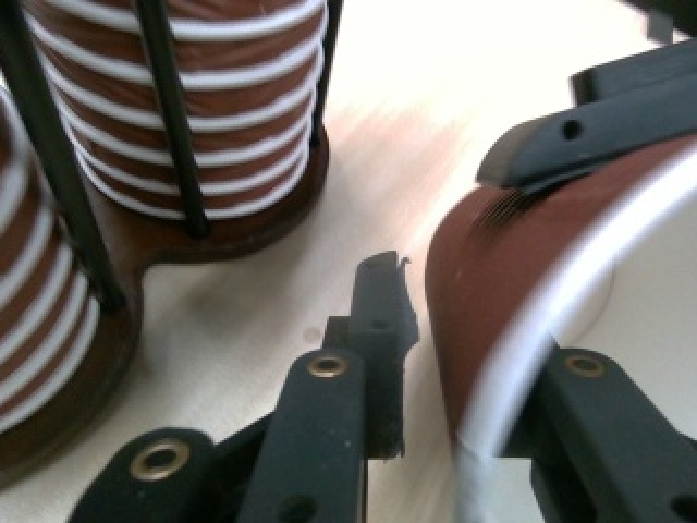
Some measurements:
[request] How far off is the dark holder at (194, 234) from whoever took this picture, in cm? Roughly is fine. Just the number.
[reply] 17
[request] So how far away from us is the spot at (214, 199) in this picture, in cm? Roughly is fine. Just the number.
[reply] 17
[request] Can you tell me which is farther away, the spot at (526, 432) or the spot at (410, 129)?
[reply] spot at (410, 129)
